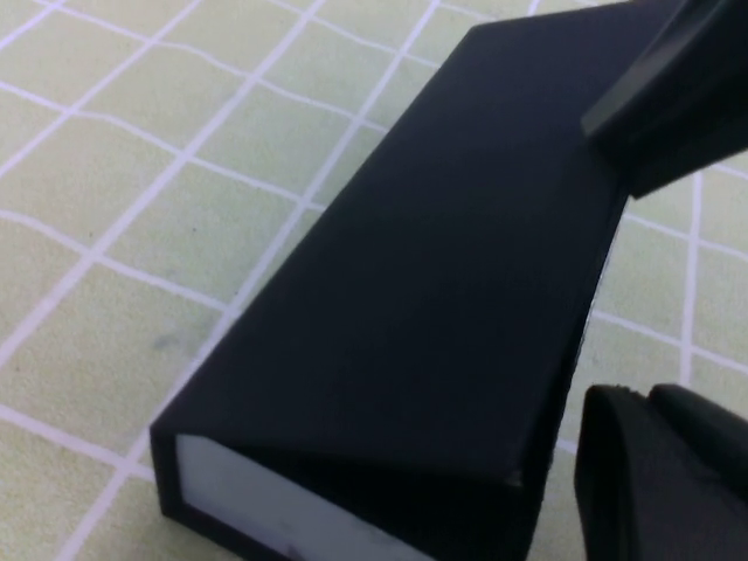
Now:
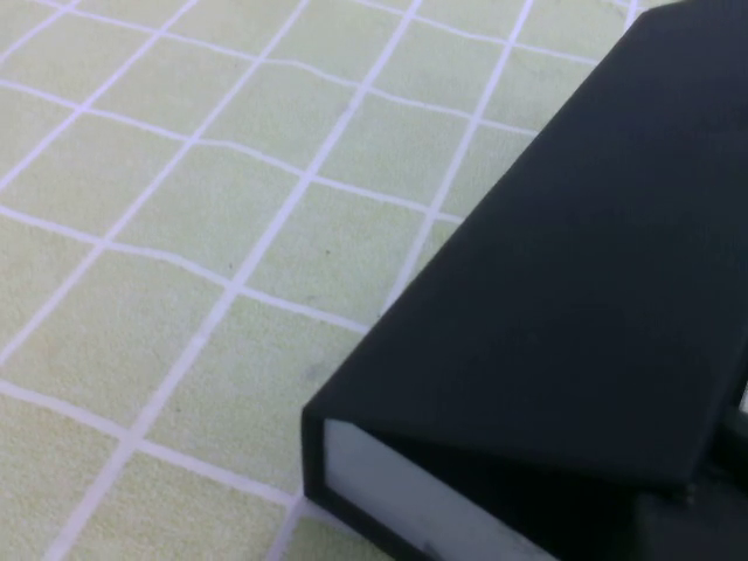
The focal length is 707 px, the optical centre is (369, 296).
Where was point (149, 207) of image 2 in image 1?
[15, 171]
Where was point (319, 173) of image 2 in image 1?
[196, 154]
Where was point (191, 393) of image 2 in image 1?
[32, 354]
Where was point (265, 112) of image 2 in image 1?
[150, 92]
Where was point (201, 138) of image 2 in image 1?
[80, 110]
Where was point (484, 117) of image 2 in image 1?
[366, 119]
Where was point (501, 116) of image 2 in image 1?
[383, 119]
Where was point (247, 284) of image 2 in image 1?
[106, 254]
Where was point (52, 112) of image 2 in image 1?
out of view
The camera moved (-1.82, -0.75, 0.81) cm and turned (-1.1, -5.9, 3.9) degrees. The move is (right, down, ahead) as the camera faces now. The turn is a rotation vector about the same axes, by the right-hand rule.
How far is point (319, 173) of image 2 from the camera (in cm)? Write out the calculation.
Match in image 1: (196, 154)
Lens distortion: small
Without the rotation = (196, 154) rotated by (1.1, 5.9, -3.9) degrees = (261, 152)
Parallax in x = 261 - 319 = -58 px
Pixels from centre = 261 - 369 = -108 px
Depth = (focal length * move right - pixels from centre * move ahead) / parallax = (707 * (-1.82) - (-108) * 0.81) / (-58) = (-1286.74 - (-87.48)) / (-58) = -1199.26 / (-58) = 20.7 cm
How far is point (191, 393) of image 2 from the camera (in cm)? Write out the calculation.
Match in image 1: (32, 354)
Lens distortion: small
Without the rotation = (32, 354) rotated by (1.1, 5.9, -3.9) degrees = (122, 358)
Parallax in x = 122 - 191 = -69 px
Pixels from centre = 122 - 369 = -247 px
Depth = (focal length * move right - pixels from centre * move ahead) / parallax = (707 * (-1.82) - (-247) * 0.81) / (-69) = (-1286.74 - (-200.07)) / (-69) = -1086.67 / (-69) = 15.7 cm
